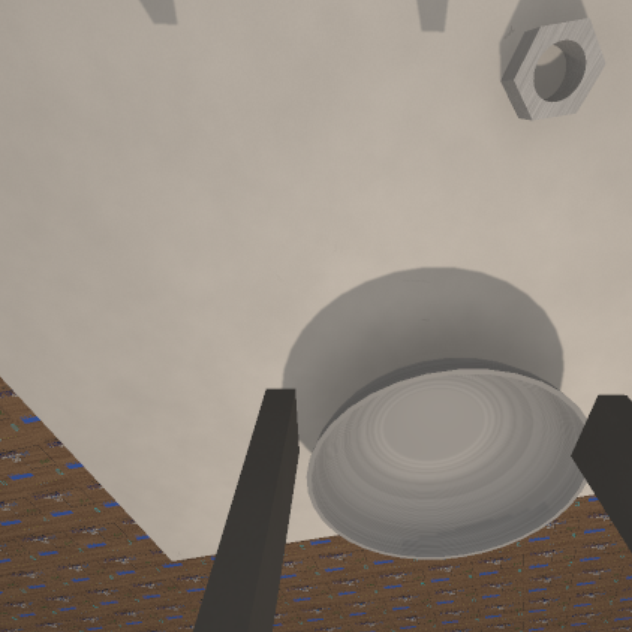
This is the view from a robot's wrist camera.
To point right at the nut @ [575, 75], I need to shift 2.8 inches right and 3.3 inches up.
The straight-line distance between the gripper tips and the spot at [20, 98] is 9.0 inches.
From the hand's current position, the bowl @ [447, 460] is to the right.
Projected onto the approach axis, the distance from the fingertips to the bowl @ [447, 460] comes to 5.2 inches.
